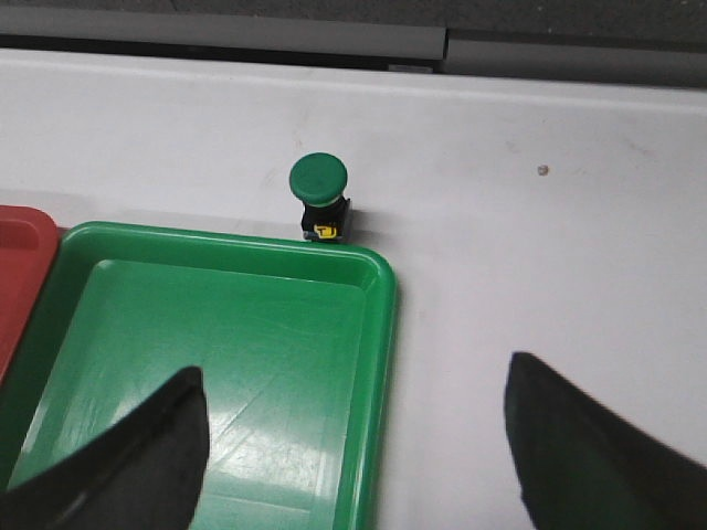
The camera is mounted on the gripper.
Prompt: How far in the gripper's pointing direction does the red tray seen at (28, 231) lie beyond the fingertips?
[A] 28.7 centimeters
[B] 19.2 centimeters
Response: A

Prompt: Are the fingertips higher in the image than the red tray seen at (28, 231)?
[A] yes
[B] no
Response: B

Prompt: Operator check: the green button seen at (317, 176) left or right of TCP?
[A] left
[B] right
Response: A

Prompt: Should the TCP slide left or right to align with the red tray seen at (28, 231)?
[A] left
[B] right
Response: A

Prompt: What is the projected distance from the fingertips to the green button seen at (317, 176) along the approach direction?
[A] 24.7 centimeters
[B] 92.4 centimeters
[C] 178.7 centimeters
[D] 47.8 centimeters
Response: A

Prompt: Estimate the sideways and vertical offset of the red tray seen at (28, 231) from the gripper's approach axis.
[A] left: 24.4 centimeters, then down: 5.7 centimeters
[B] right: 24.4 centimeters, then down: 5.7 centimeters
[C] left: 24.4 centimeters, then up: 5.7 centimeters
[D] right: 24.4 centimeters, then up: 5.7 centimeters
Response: A

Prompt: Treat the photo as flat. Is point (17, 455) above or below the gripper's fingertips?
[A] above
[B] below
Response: B

